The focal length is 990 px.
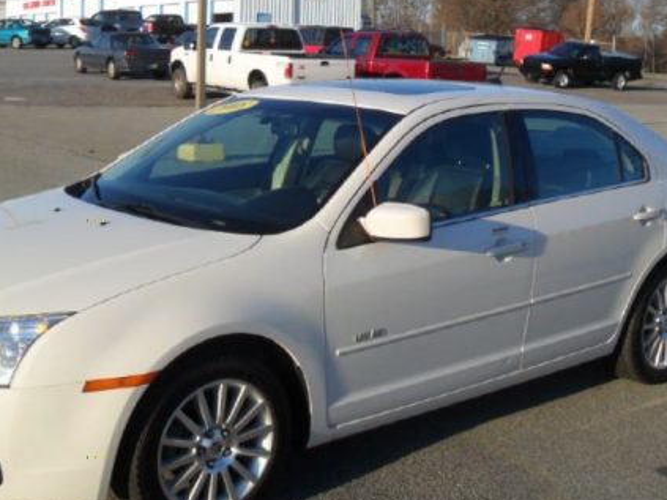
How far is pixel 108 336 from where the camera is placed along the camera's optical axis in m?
3.31

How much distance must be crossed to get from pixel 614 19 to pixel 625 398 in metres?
75.7

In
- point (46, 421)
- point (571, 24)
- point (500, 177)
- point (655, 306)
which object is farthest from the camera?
point (571, 24)

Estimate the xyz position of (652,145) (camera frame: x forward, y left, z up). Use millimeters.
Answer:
(5554, -1742, 568)

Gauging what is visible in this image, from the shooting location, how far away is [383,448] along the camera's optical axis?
455cm

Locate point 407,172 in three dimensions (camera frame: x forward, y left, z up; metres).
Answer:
(4.32, -0.32, 0.33)

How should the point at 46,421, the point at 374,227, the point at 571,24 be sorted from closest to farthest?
the point at 46,421 → the point at 374,227 → the point at 571,24

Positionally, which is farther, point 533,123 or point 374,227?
point 533,123

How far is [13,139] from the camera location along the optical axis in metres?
16.1

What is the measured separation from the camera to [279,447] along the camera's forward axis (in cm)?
384

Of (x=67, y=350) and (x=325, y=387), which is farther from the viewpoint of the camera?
(x=325, y=387)

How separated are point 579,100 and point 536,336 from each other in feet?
4.68

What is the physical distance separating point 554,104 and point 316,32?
26.9 m

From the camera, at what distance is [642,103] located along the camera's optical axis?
32.6 metres

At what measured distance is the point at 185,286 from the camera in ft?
11.5

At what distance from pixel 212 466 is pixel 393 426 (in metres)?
1.39

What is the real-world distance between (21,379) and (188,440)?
690 mm

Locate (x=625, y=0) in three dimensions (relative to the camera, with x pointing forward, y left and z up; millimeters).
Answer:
(76881, -21997, 18809)

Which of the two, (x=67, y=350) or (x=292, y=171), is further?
(x=292, y=171)

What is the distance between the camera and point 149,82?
32243 mm

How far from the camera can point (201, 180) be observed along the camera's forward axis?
4.55m

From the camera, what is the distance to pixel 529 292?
4.67m

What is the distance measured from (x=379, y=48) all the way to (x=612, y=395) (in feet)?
63.8
